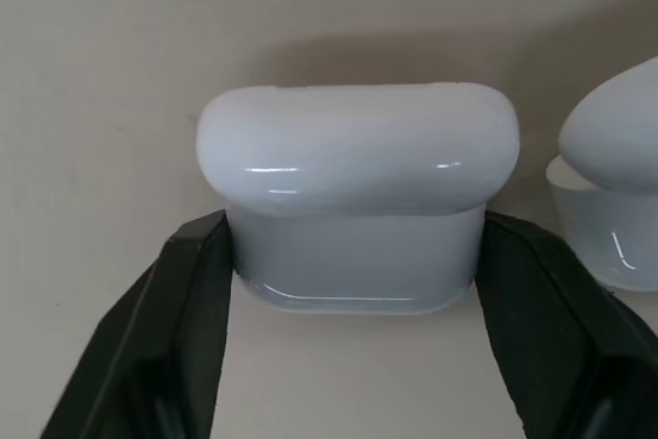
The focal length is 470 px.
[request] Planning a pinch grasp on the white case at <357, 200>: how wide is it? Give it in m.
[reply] 0.043 meters
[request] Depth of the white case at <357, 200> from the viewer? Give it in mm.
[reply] 73 millimeters
